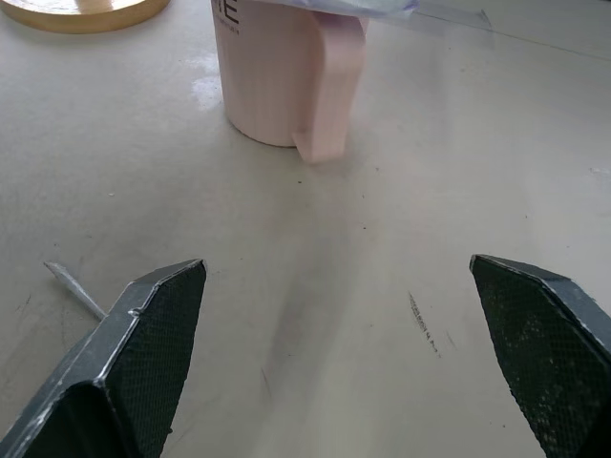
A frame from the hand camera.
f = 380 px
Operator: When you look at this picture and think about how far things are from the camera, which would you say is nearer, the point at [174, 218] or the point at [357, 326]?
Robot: The point at [357, 326].
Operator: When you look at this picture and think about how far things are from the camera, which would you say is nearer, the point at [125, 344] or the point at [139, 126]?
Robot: The point at [125, 344].
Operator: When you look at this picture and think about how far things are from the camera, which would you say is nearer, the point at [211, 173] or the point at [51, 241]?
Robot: The point at [51, 241].
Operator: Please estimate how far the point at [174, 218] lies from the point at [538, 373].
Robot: 5.8 inches.
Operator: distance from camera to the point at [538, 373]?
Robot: 2.9 inches.
